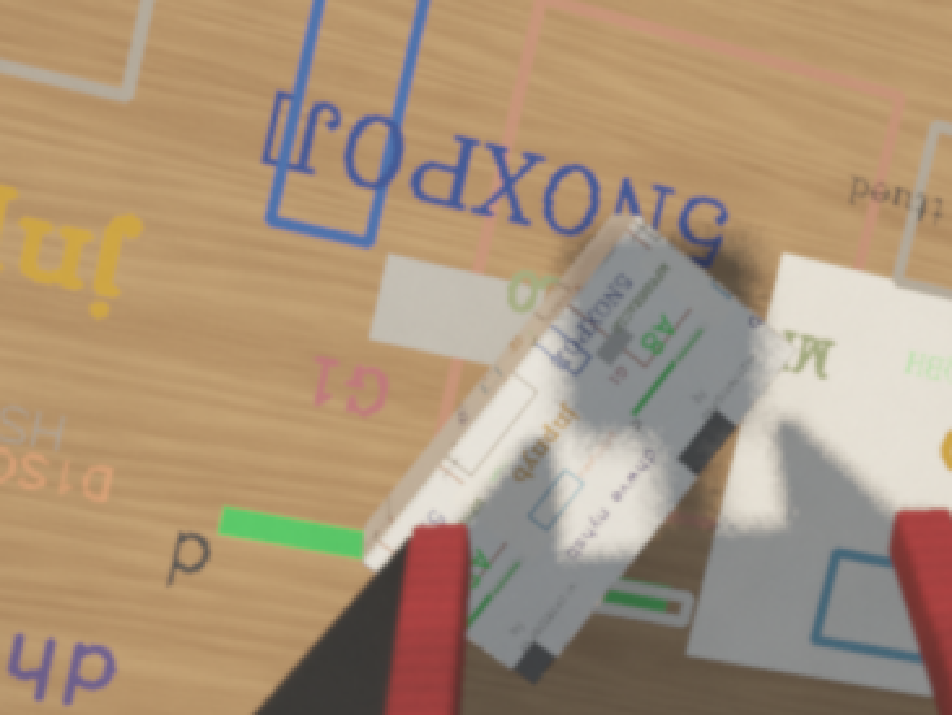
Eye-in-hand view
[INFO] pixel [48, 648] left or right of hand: left
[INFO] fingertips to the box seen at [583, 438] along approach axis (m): 0.096
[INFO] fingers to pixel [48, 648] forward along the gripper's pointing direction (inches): 3.1
